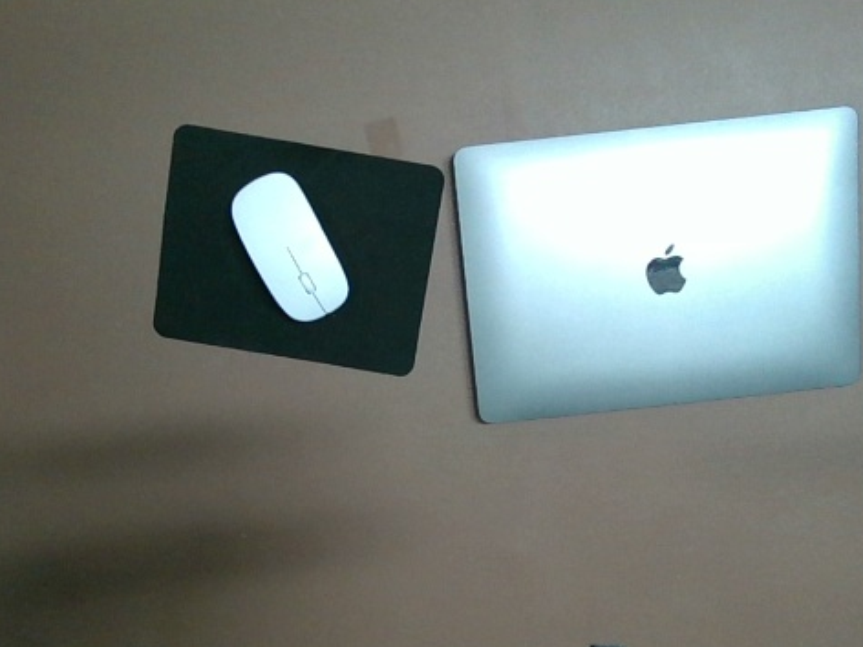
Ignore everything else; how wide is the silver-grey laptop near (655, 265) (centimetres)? Around 20.8 centimetres across.
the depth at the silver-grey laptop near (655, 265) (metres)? 0.538 metres.
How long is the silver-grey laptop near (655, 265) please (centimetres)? It's 30.1 centimetres long.
